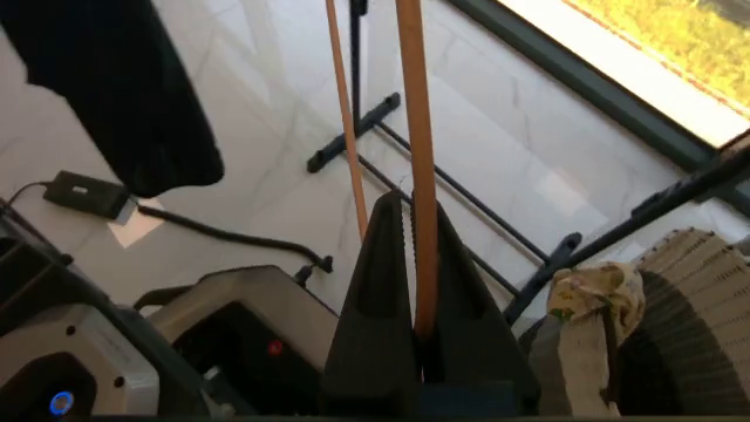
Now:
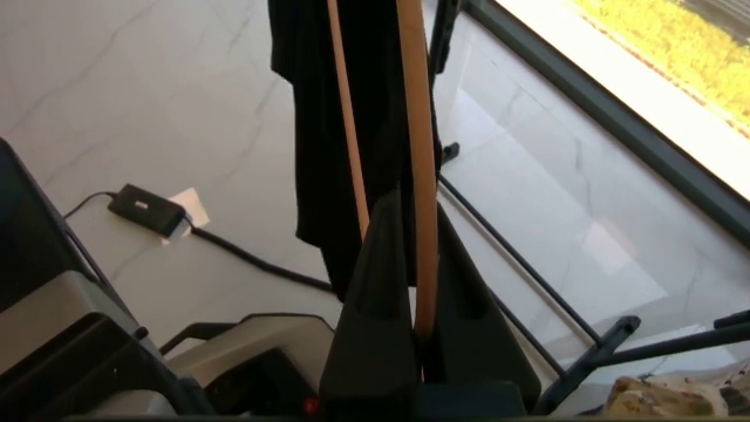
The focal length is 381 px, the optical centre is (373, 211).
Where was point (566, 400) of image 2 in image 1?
[521, 316]
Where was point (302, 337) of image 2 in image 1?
[262, 290]
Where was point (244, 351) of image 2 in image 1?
[204, 311]
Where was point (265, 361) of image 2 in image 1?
[227, 318]
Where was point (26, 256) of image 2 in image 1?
out of view
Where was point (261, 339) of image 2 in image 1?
[221, 297]
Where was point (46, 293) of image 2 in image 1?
out of view
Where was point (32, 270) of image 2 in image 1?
out of view
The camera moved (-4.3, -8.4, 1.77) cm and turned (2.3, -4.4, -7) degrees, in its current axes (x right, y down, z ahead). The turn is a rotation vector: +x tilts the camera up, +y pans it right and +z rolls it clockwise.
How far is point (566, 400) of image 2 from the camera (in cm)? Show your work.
In image 1: (521, 316)
Lens distortion: small
With the camera's turn undone = (521, 316) rotated by (-2.3, 4.4, 7) degrees = (542, 356)
Shift in y = 356 - 400 = -44 px
Pixels from centre = 356 - 211 = 145 px
Depth = (focal length × move down - pixels from centre × move ahead) / shift = (381 × (-8.4) - 145 × 1.77) / (-44) = (-3200.4 - 256.65) / (-44) = -3457.05 / (-44) = 78.6 cm
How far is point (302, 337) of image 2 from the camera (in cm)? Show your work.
In image 1: (262, 290)
Lens distortion: small
With the camera's turn undone = (262, 290) rotated by (-2.3, 4.4, 7) degrees = (283, 292)
Shift in y = 292 - 337 = -45 px
Pixels from centre = 292 - 211 = 81 px
Depth = (focal length × move down - pixels from centre × move ahead) / shift = (381 × (-8.4) - 81 × 1.77) / (-45) = (-3200.4 - 143.37) / (-45) = -3343.77 / (-45) = 74.3 cm
